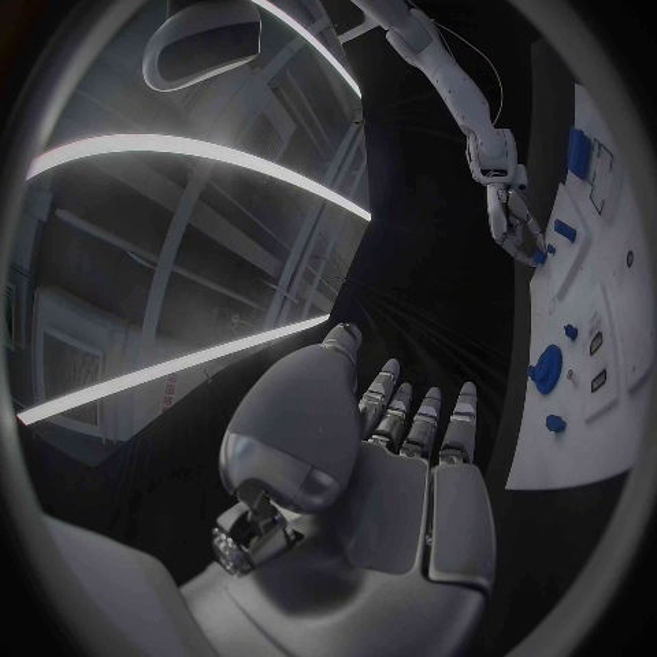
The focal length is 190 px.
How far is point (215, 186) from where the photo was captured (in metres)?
1.649

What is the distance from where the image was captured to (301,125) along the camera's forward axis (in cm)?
221.2

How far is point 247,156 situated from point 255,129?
1125 millimetres

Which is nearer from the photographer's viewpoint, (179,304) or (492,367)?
(492,367)

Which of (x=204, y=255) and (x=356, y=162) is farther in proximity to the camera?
(x=356, y=162)

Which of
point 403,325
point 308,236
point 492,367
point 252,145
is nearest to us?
point 492,367

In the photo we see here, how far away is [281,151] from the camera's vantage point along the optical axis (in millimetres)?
2109

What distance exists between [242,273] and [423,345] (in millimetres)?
2207

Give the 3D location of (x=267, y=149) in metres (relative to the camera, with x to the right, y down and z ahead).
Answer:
(-0.843, -1.885, 1.953)

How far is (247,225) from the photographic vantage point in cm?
209.6

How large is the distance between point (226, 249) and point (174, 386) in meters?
1.445

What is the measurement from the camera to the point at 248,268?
230.1 centimetres

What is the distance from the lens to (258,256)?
2.307 metres

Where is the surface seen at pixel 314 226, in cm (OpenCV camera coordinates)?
(-28.5, -130.9, 281.1)

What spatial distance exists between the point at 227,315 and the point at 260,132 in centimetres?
200.0

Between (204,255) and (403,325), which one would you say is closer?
(403,325)

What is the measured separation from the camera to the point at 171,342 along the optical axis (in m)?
1.887

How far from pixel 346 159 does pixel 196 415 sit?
3.554 metres

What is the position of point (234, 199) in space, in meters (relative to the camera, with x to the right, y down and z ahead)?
(-1.176, -1.265, 1.894)

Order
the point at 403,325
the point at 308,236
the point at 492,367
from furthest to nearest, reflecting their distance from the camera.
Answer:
the point at 308,236 > the point at 403,325 > the point at 492,367

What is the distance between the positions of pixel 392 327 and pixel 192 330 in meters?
2.394

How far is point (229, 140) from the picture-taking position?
1.542 metres

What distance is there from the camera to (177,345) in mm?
1959
